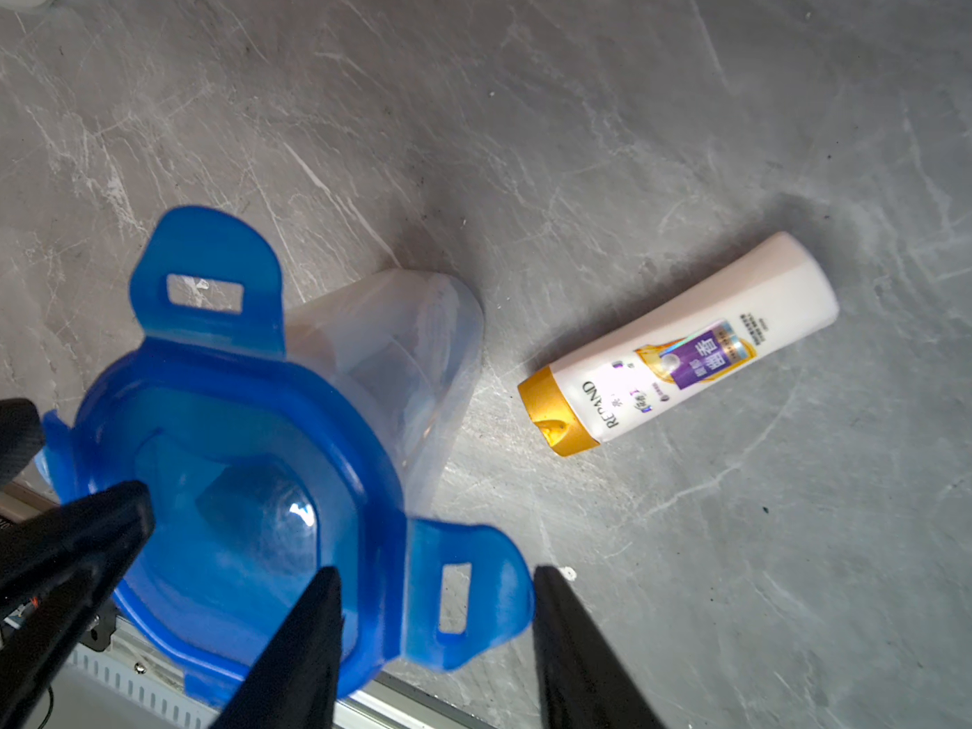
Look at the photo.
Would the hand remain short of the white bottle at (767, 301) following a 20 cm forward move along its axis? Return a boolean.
false
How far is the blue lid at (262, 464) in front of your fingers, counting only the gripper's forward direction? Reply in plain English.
Roughly 1.1 cm ahead of the tips.
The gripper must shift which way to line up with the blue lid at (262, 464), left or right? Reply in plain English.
Left for the blue lid at (262, 464).
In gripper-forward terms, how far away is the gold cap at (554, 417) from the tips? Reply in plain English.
Still 10.6 cm.
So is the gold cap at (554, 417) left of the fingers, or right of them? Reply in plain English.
For the gold cap at (554, 417), it's right.
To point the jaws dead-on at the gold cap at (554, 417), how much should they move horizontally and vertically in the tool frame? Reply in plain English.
The in-plane displacement from the gripper axis to the gold cap at (554, 417) amounts to 5.1 cm right and 3.9 cm down.
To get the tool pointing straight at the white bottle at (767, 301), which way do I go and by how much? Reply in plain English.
Needs 12.0 cm right and 1.9 cm up to point at the white bottle at (767, 301).
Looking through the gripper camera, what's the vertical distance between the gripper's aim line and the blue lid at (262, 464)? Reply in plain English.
Approximately 2.1 cm up.
